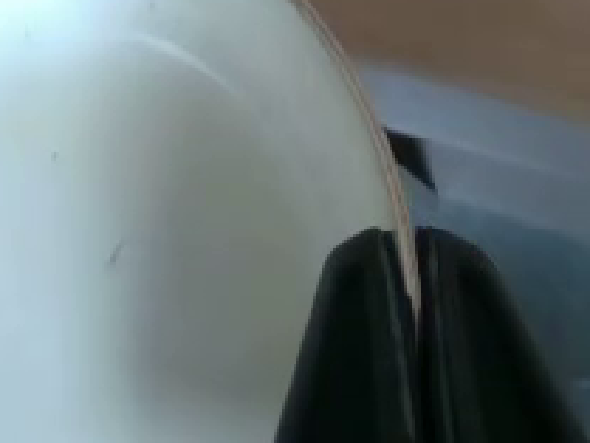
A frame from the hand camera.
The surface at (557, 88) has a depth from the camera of 192 mm.
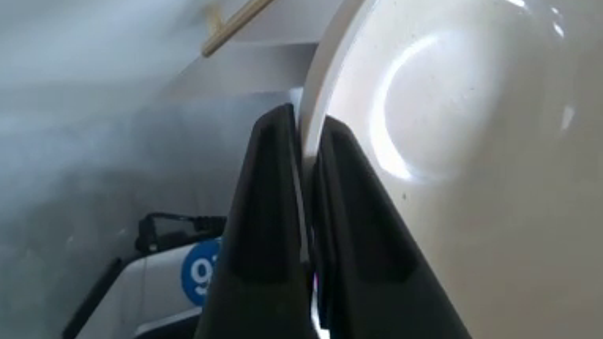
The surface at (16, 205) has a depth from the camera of 741 mm.
